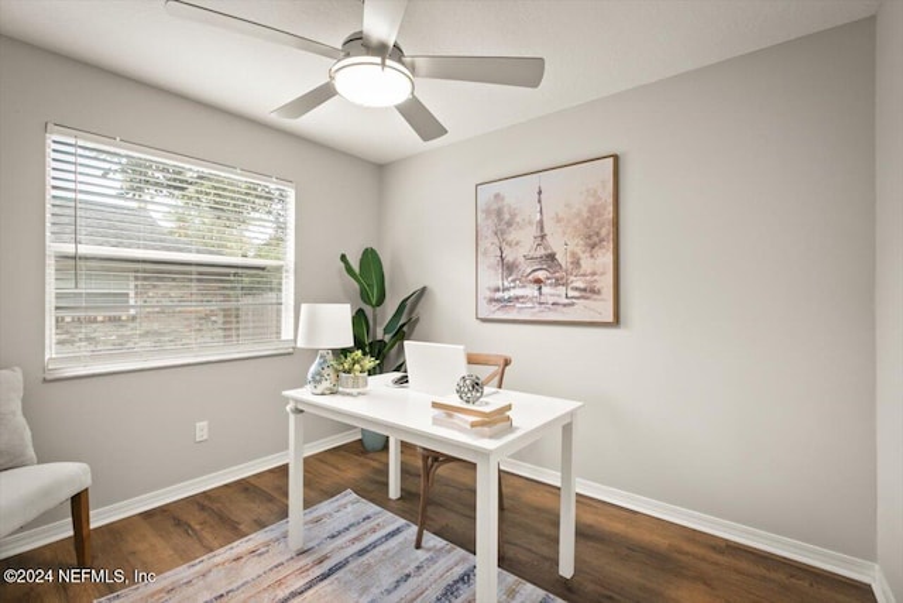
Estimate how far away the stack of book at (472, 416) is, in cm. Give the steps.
Edge pixels: (432, 417), (512, 421)
True size ≈ 29.6 cm
Apparent size = √((512 - 432)² + (421 - 417)²) = 80 px
Focal length ≈ 410 px
Depth = focal length × true size / apparent size = 410 × 29.6 / 80 = 151.7 cm
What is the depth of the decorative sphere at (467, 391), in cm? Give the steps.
Edge pixels: (469, 373), (469, 404)
True size ≈ 12.3 cm
Apparent size = 404 - 373 = 31 px
Depth = focal length × true size / apparent size = 410 × 12.3 / 31 = 162.7 cm
